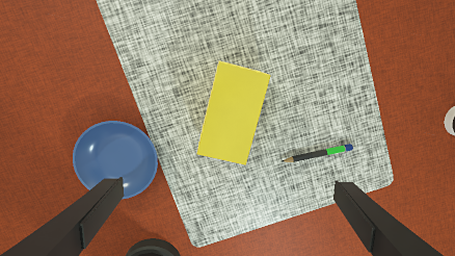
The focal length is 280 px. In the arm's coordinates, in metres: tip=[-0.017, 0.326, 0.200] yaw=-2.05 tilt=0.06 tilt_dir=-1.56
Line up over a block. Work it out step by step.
Block: pixel (233, 112)
Where the gripper would land: (221, 108)
Gap right in the image: about 0.014 m
Gap up in the image: about -0.004 m
Image right, in the arm's axes = (cos(yaw), sin(yaw)) = (cos(-2.05), sin(-2.05)) = (-0.461, -0.887)
Image up, in the arm's axes = (-sin(yaw), cos(yaw)) = (0.887, -0.461)
Move = gap right * image right + gap up * image up = 0.014 * (-0.461, -0.887) + (-0.004) * (0.887, -0.461) = (-0.010, -0.011) m
New position = tip + move = (-0.017, 0.326) + (-0.010, -0.011) = (-0.027, 0.315) m
Length of the move = sqrt((-0.010)^2 + (-0.011)^2) = 0.015 m
Lined up to begin with (within 0.02 m)? 0.015 < 0.02, so yes
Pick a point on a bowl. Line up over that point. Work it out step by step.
Bowl: pixel (115, 156)
Where the gripper would land: (221, 108)
Gap right in the image: about -0.149 m
Gap up in the image: about -0.085 m
Image right, in the arm's axes = (cos(yaw), sin(yaw)) = (cos(-2.05), sin(-2.05)) = (-0.461, -0.887)
Image up, in the arm's axes = (-sin(yaw), cos(yaw)) = (0.887, -0.461)
Move = gap right * image right + gap up * image up = -0.149 * (-0.461, -0.887) + (-0.085) * (0.887, -0.461) = (-0.007, 0.171) m
New position = tip + move = (-0.017, 0.326) + (-0.007, 0.171) = (-0.024, 0.497) m
Length of the move = sqrt((-0.007)^2 + 0.171^2) = 0.171 m
Lined up to begin with (within 0.02 m)? 0.171 >= 0.02, so no
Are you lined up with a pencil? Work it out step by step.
Pencil: pixel (319, 153)
Where the gripper would land: (221, 108)
Gap right in the image: about 0.148 m
Gap up in the image: about -0.077 m
Image right, in the arm's axes = (cos(yaw), sin(yaw)) = (cos(-2.05), sin(-2.05)) = (-0.461, -0.887)
Image up, in the arm's axes = (-sin(yaw), cos(yaw)) = (0.887, -0.461)
Move = gap right * image right + gap up * image up = 0.148 * (-0.461, -0.887) + (-0.077) * (0.887, -0.461) = (-0.137, -0.096) m
New position = tip + move = (-0.017, 0.326) + (-0.137, -0.096) = (-0.154, 0.230) m
Length of the move = sqrt((-0.137)^2 + (-0.096)^2) = 0.167 m
Lined up (within 0.02 m)? 0.167 >= 0.02, so no
